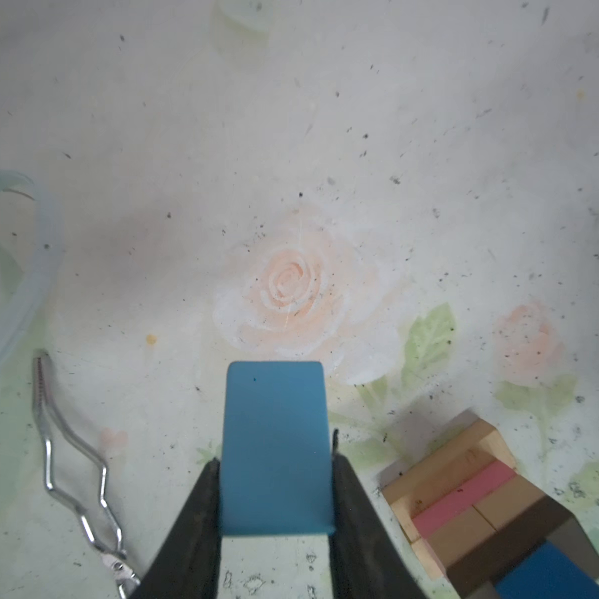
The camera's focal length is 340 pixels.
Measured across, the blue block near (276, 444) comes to 3 cm.
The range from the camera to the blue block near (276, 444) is 9 cm.
